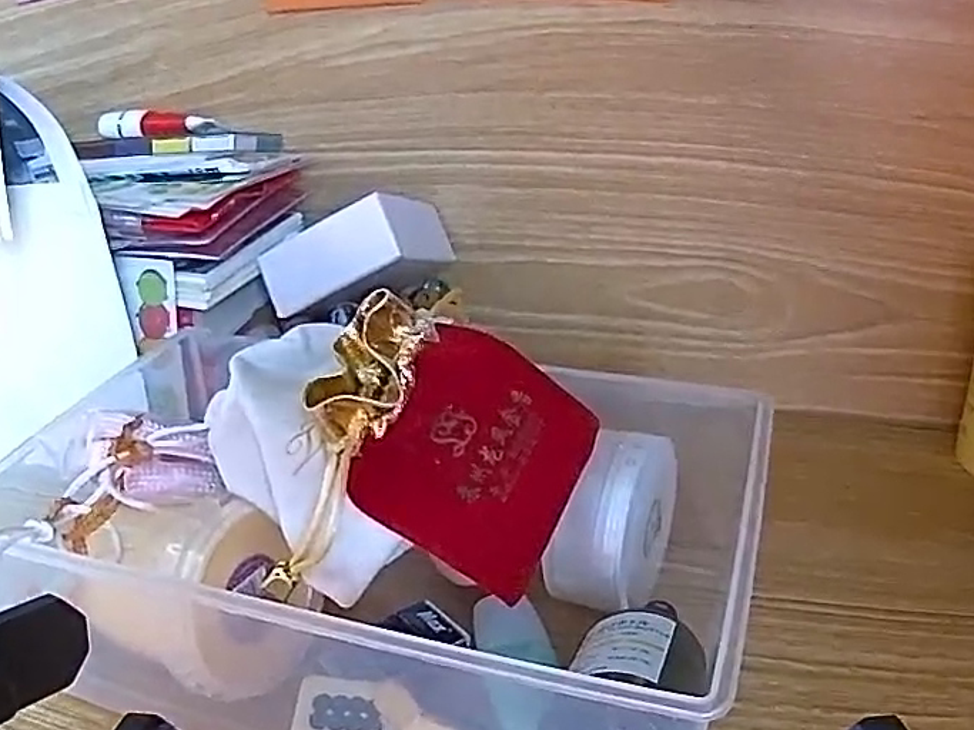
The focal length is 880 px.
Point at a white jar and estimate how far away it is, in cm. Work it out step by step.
Pixel: (615, 518)
Edges: (588, 605), (645, 433)
Span in the image = sqrt((645 - 588)**2 + (605 - 433)**2) = 181 px
True span ~ 6.1 cm
Distance from the camera = focal length * true span / span in the image = 880 * 6.1 / 181 = 29.7 cm
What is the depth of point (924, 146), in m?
0.36
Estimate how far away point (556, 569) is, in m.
0.28
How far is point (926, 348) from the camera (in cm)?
41.4
